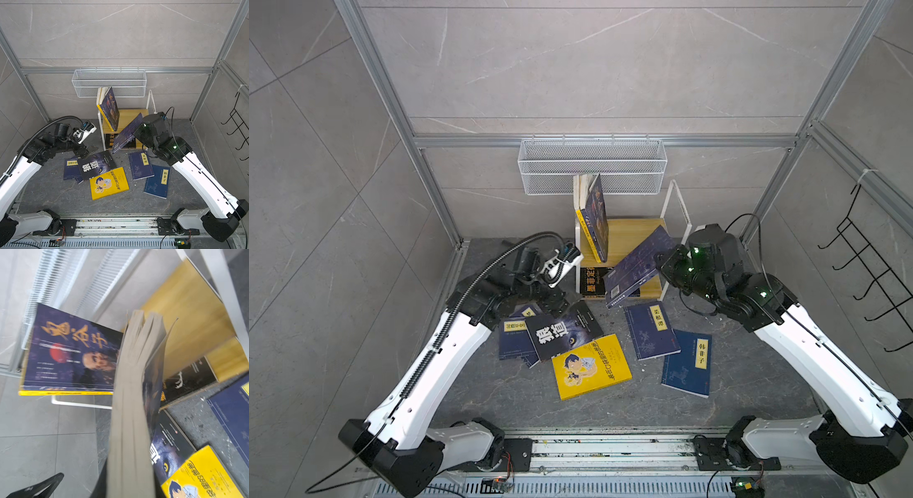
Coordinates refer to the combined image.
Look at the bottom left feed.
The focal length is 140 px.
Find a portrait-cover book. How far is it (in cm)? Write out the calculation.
Location: (72, 352)
Endpoints: (65, 394), (78, 317)
Span in pixels = sqrt((78 - 65)^2 + (394 - 317)^2) = 78 px
True span ≈ 15.6 cm
Distance = focal length * true span / span in pixels = 140 * 15.6 / 78 = 28.0 cm
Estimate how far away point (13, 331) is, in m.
0.528
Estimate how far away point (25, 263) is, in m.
0.368
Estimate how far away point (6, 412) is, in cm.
62.3
